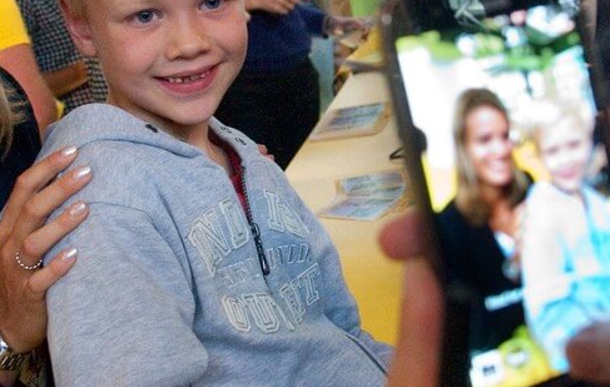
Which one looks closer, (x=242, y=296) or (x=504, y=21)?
(x=504, y=21)

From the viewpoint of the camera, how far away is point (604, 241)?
0.44 m

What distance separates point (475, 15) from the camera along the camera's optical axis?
0.48 meters

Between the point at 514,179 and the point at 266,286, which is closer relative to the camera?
the point at 514,179

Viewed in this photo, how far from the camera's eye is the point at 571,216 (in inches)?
17.3

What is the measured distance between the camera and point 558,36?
1.60ft

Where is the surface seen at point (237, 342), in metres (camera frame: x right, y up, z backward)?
(-0.06, -0.13, -0.94)

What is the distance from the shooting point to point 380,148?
242 centimetres

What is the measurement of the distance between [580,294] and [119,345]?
0.49m

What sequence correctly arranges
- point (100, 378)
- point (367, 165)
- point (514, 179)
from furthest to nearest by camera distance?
point (367, 165), point (100, 378), point (514, 179)

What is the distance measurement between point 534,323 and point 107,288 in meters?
0.53

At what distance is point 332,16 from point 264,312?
11.4 feet

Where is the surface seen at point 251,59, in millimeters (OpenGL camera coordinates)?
(-187, 467, -3659)

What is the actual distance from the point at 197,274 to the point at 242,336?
7 cm

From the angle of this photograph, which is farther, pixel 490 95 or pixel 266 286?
pixel 266 286

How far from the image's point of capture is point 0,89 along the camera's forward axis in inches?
55.7

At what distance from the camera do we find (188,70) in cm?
111

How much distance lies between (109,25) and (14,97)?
1.86 feet

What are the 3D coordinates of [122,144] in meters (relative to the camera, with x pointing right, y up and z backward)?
(-0.18, 0.05, -1.02)

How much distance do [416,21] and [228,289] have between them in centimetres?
54

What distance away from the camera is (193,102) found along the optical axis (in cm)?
113

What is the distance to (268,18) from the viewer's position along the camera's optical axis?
145 inches

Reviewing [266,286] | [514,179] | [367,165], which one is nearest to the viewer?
[514,179]
